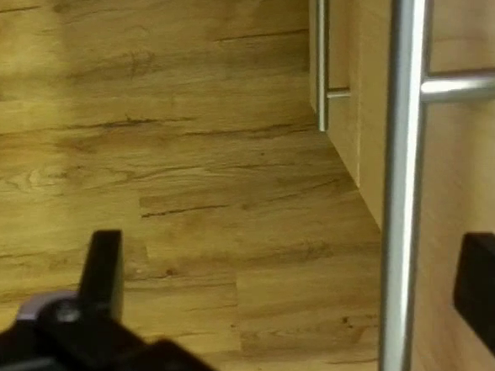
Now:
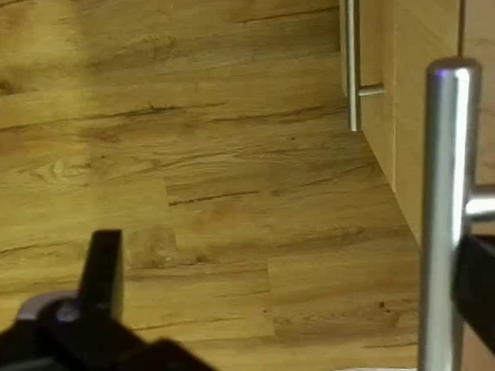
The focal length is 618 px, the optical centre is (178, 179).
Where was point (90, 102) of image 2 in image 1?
[69, 112]
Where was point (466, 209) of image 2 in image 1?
[422, 89]
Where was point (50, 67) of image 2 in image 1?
[31, 77]
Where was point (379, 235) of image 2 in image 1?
[343, 251]
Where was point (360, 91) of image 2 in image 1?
[328, 93]
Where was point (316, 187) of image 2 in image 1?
[285, 201]
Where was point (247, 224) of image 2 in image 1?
[218, 237]
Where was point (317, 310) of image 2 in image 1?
[284, 324]
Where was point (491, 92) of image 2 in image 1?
[443, 20]
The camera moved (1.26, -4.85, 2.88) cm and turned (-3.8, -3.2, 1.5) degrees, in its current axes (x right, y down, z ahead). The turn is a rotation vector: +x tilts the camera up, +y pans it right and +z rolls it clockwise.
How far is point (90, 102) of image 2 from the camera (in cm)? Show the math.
In image 1: (69, 112)
Lens distortion: small
Corrected for the turn = (69, 112) rotated by (3.8, 3.2, -1.5) degrees = (101, 73)
Parallax in y = 73 - 102 = -29 px
Pixels from centre = 73 - 179 = -106 px
Depth = (focal length * move down - pixels from centre * move ahead) / parallax = (618 * (-4.85) - (-106) * 2.88) / (-29) = (-2997.3 - (-305.28)) / (-29) = -2692.02 / (-29) = 92.8 cm
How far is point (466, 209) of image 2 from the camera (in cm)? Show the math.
In image 1: (422, 89)
Lens distortion: small
Corrected for the turn = (422, 89) rotated by (3.8, 3.2, -1.5) degrees = (463, 37)
Parallax in y = 37 - 209 = -172 px
Pixels from centre = 37 - 179 = -142 px
Depth = (focal length * move down - pixels from centre * move ahead) / parallax = (618 * (-4.85) - (-142) * 2.88) / (-172) = (-2997.3 - (-408.96)) / (-172) = -2588.34 / (-172) = 15.0 cm
